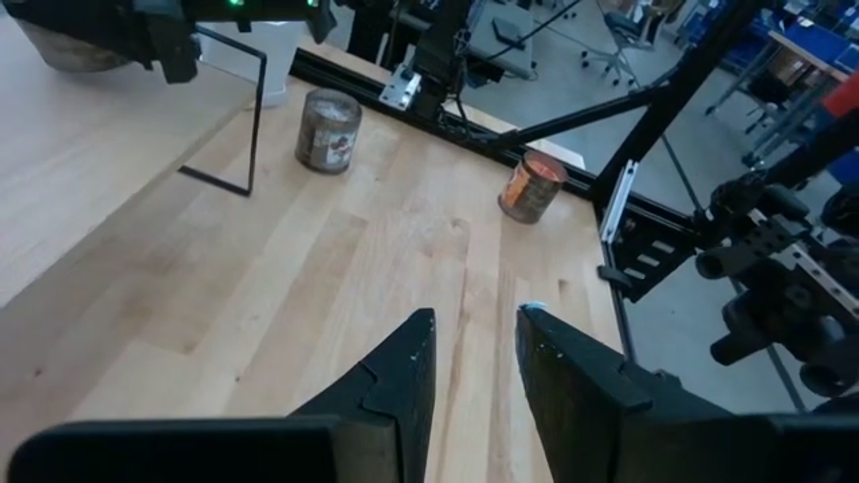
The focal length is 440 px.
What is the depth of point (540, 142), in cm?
90.9
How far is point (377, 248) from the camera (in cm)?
53.9
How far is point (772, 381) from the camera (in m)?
2.08
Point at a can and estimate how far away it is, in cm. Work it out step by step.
Pixel: (332, 108)
Edge pixels: (320, 172), (336, 92)
Size in the image = √((336 - 320)² + (172 - 92)²) = 82 px
Physical size ≈ 10.9 cm
Depth = focal length · physical size / size in the image = 440 · 10.9 / 82 = 58.5 cm
